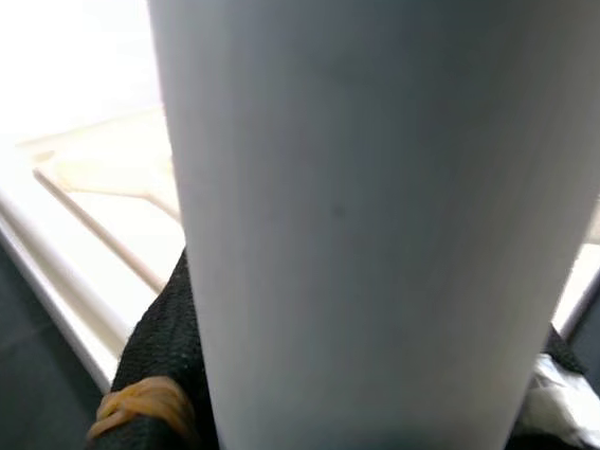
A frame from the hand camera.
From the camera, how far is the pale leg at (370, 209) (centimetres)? about 4.3 cm
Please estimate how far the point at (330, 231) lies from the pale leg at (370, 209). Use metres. about 0.005 m
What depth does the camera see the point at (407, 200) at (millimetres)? about 42 mm
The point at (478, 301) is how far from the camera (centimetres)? about 4.9 cm
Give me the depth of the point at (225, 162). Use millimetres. about 47 mm
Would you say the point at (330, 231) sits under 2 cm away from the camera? no
